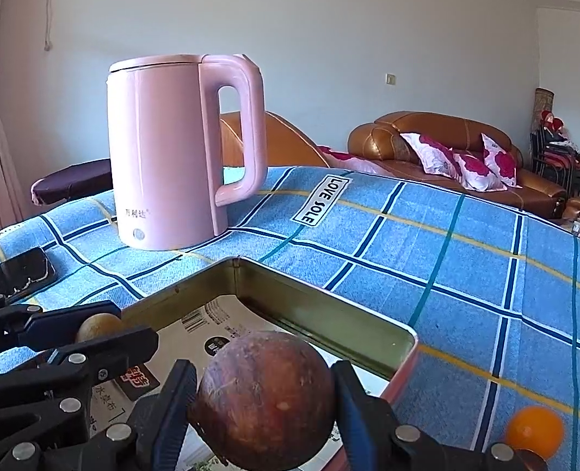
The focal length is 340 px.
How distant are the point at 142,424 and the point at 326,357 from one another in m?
0.154

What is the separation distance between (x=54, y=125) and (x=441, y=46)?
10.420 feet

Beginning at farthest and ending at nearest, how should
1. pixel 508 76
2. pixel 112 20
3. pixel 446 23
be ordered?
1. pixel 508 76
2. pixel 446 23
3. pixel 112 20

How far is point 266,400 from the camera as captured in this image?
0.085m

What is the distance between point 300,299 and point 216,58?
0.253 m

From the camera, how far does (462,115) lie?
2.828m

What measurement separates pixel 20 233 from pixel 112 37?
200.7 centimetres

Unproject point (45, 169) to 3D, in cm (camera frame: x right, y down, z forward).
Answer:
(-161.1, -50.6, 178.3)

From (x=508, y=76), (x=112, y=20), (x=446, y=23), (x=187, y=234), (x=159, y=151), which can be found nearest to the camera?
(x=159, y=151)

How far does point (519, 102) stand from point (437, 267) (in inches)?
160.92

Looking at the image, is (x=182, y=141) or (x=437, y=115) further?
(x=437, y=115)

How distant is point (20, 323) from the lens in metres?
0.114

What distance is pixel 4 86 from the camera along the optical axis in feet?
4.706

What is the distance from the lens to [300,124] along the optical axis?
237.3 centimetres

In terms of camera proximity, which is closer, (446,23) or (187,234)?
(187,234)

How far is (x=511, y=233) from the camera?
1.021 ft

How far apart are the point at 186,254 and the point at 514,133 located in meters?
4.110

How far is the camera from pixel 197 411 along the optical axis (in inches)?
3.53

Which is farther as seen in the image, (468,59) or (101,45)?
(468,59)

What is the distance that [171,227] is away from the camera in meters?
0.347

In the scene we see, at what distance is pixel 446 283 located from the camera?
0.923 ft

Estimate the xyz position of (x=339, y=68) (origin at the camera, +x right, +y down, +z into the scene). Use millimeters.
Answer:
(394, -1278, 2300)

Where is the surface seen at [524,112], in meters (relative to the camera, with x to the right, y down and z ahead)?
(2.823, -1.577, 3.091)
